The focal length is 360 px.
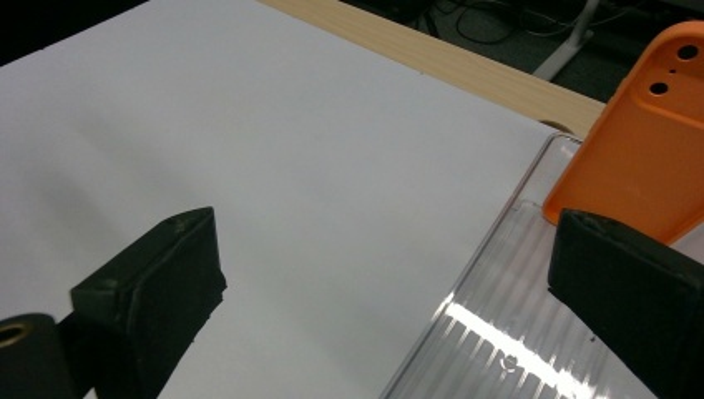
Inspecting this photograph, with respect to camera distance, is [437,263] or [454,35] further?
[454,35]

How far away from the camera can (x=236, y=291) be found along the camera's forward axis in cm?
25.9

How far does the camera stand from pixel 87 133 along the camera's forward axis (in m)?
0.360

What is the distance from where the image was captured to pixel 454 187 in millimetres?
305

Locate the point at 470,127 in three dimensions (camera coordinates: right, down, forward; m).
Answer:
(0.114, -0.069, 0.345)

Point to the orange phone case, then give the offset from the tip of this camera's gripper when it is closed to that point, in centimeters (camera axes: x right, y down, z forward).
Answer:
(640,157), offset (16.1, -3.1, 9.8)

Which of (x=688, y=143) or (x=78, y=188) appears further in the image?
(x=78, y=188)

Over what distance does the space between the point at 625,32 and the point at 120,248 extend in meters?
1.977

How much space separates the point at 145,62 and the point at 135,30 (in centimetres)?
8.1

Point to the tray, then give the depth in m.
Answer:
[498, 316], 0.240 m

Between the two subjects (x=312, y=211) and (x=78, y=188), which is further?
(x=78, y=188)

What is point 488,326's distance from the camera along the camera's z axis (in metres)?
0.236

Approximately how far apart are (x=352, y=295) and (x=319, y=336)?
3.6cm

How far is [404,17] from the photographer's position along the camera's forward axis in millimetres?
1592

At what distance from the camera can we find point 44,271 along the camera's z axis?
274 millimetres

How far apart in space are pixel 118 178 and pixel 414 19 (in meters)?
1.600

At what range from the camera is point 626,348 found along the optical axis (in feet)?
0.233

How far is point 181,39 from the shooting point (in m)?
0.454

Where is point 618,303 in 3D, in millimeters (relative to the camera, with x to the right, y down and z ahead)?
(54, 21, 73)
